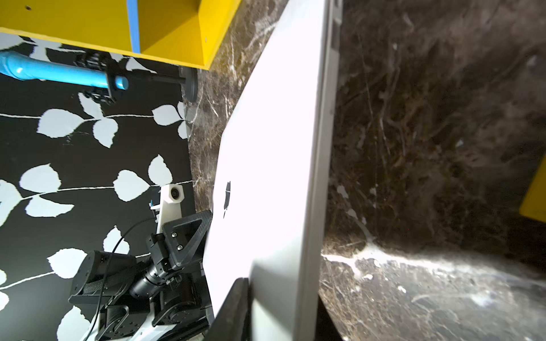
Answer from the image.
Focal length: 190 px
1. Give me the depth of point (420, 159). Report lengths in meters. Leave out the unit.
0.121
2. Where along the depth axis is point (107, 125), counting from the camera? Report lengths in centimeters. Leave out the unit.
63.3
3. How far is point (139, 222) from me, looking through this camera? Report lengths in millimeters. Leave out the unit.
661
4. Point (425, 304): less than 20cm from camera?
Yes.
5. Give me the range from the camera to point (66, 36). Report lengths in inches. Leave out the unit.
12.1
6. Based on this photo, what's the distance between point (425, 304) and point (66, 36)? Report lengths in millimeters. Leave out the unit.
550
